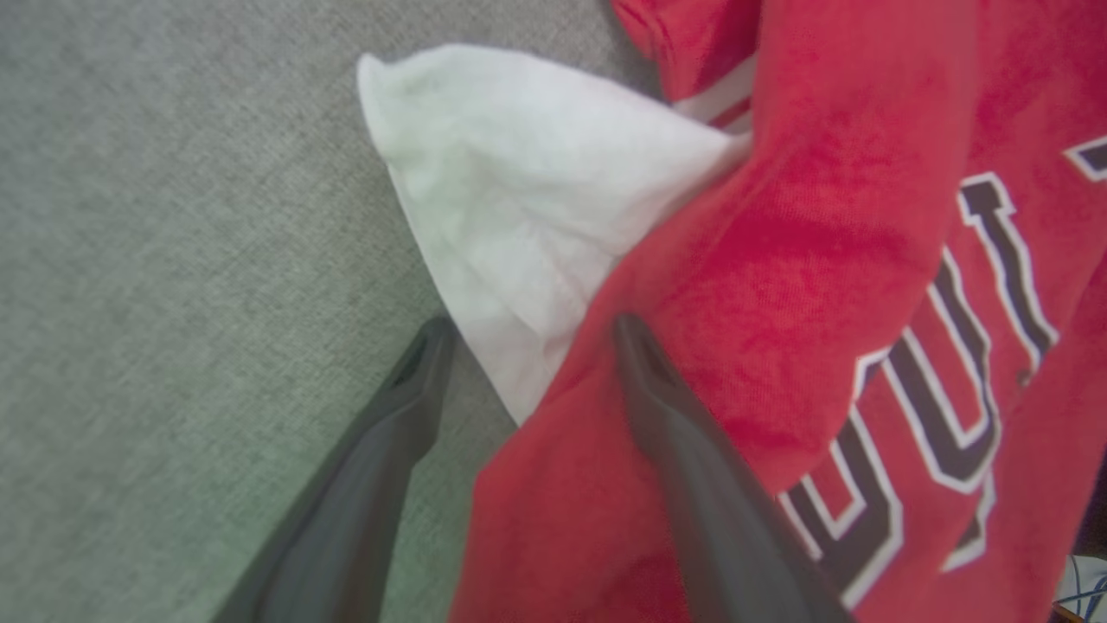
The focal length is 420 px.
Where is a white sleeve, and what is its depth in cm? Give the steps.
Pixel: (519, 200)
Endpoints: (362, 57), (616, 263)
Apparent size = √((616 − 362)² + (263 − 57)²) = 327 px
Actual size ≈ 6.8 cm
Depth = focal length × actual size / apparent size = 420 × 6.8 / 327 = 8.7 cm
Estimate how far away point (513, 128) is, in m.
0.083
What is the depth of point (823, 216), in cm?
8.3
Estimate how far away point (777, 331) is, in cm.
8.8
